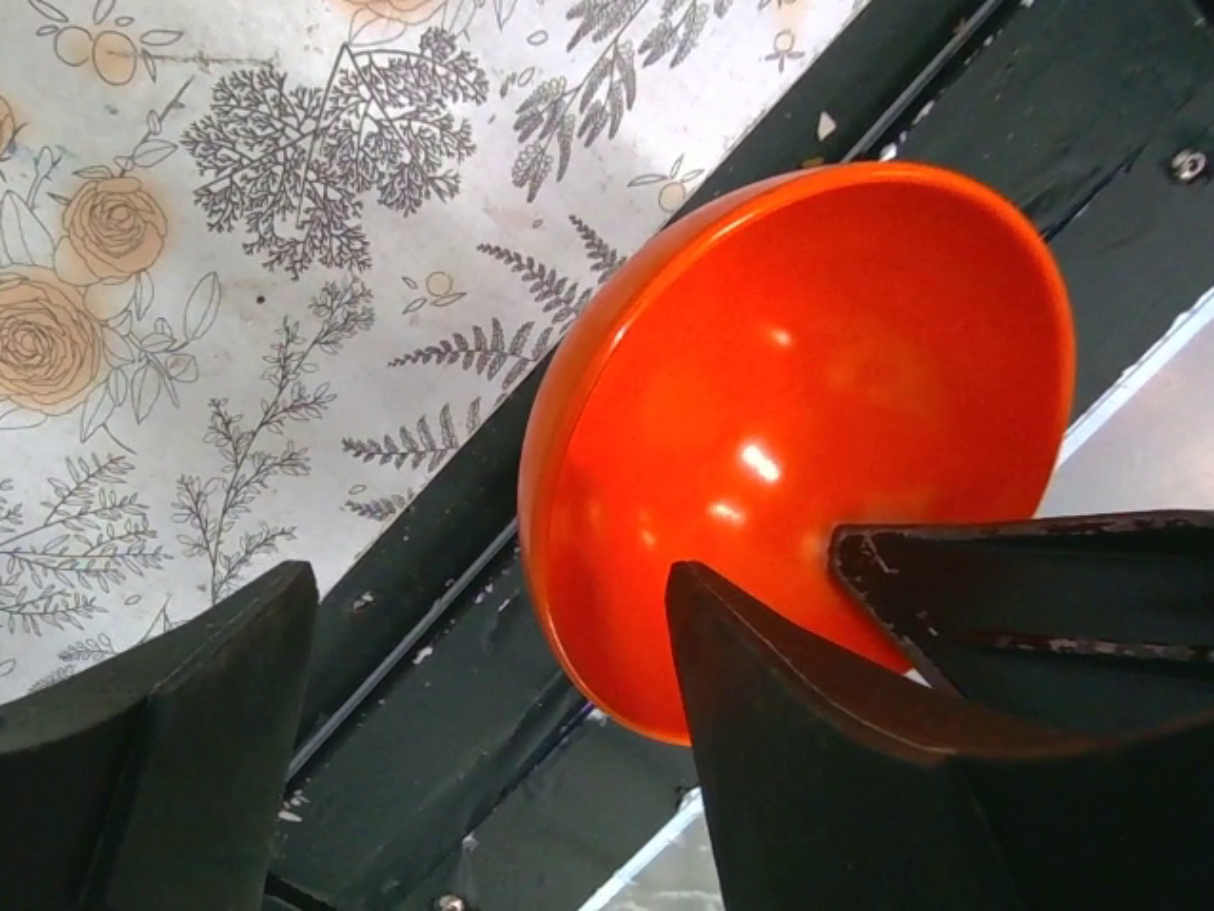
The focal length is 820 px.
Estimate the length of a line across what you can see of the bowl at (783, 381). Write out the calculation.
Actual size ≈ 11.0 cm
Opposite edges: (520, 532), (1073, 344)
Size in pixels = √((1073 − 520)² + (532 − 344)²) = 584 px
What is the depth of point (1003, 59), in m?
0.239
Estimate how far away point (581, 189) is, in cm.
23.6
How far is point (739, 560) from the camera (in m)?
0.190
